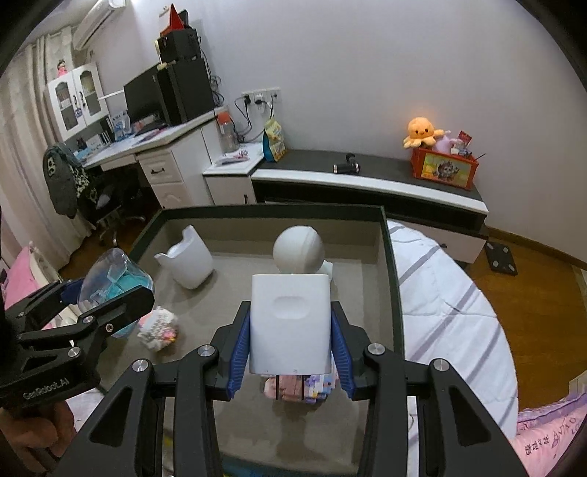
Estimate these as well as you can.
[INFO] camera range to pixel (352, 244): 0.244 metres
[INFO] sensor-to-striped quilt seen at (440, 294) distance: 0.191 metres
[INFO] farther target (pixel (189, 246), pixel (208, 156)): pixel (208, 156)
[INFO] pixel (308, 286) depth: 0.105 metres
